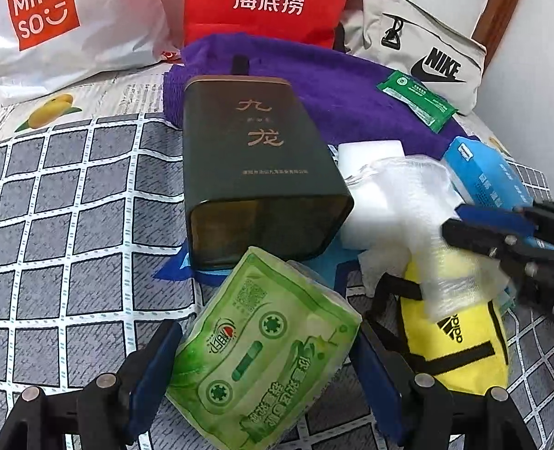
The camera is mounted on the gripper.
I'm trying to tell which is farther from the camera, the yellow fabric pouch located at (453, 340) or the purple towel located at (325, 83). -> the purple towel
Need the closer of the green plastic tissue pack located at (263, 358) and the spot at pixel (87, 184) to the camera. -> the green plastic tissue pack located at (263, 358)
Depth of the spot at pixel (220, 349) from the viewer, in centimeters? -> 9.4 centimetres
Order the green sachet located at (415, 99) and the spot at pixel (100, 199) by distance to the camera: which is closest? -> the spot at pixel (100, 199)
For the blue tissue box located at (485, 174) and the grey checked bedspread located at (39, 216), which is farther from the camera? -> the blue tissue box
